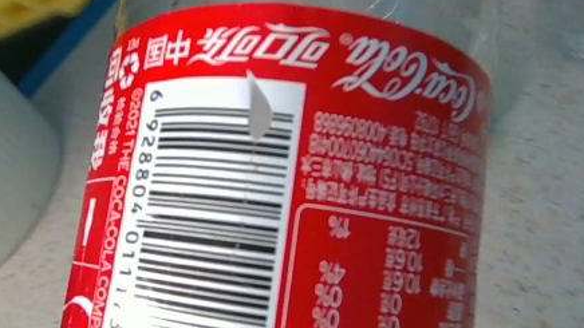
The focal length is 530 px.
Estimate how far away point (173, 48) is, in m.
0.061
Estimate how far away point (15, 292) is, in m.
0.447
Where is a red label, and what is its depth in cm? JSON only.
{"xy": [273, 283], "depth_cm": 5.4}
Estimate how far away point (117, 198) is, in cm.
6.2
